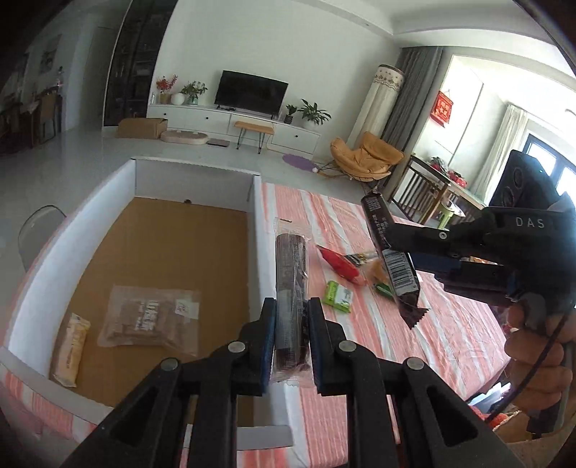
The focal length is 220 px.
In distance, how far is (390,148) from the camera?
2.301 meters

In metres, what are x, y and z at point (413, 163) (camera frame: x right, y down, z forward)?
(1.489, -1.019, 2.264)

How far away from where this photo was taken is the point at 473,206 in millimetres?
2424

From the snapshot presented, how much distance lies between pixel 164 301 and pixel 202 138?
98.53 inches

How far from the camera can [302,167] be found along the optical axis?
8.154 ft

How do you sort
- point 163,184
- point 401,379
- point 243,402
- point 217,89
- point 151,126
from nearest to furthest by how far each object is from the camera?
point 401,379 < point 243,402 < point 163,184 < point 151,126 < point 217,89

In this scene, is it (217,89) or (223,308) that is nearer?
(223,308)

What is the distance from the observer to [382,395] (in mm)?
51

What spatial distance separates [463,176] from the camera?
2.516 metres

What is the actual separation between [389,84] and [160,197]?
2.997 m

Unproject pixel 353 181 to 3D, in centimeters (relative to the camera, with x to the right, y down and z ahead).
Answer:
(80.3, -85.7, 269.4)

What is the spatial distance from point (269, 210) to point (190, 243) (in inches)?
9.60

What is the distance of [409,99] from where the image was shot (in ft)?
6.690

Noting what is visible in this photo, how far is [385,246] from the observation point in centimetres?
13.5

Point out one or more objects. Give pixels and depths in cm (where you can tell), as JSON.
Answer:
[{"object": "brown floor", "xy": [169, 248], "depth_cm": 35.4}, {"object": "white box", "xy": [258, 223], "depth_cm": 32.9}, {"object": "grey chair", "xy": [36, 230]}, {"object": "yellow packet", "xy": [70, 345]}]

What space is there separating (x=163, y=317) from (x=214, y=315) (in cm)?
7.3

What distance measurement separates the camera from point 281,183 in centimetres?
198.8

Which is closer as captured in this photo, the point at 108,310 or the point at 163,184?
the point at 108,310
